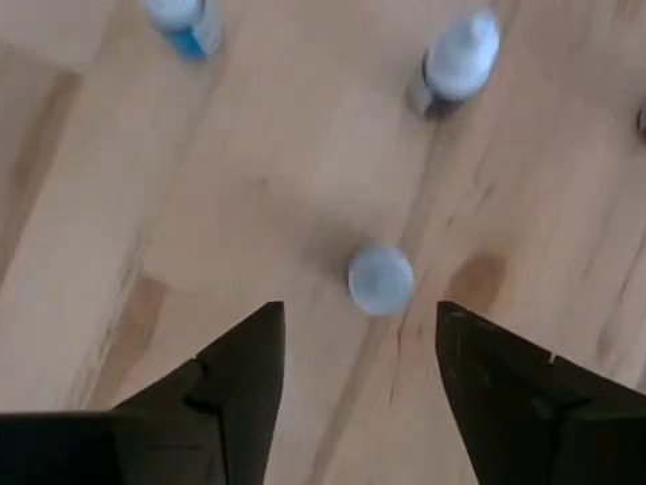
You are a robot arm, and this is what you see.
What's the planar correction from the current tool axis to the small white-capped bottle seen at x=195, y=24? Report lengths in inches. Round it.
left by 2 inches, then up by 3 inches
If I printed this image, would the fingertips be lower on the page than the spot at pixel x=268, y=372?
no
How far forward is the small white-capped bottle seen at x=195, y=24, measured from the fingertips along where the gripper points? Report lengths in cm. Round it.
about 5 centimeters
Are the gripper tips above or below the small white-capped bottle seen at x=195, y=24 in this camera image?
below
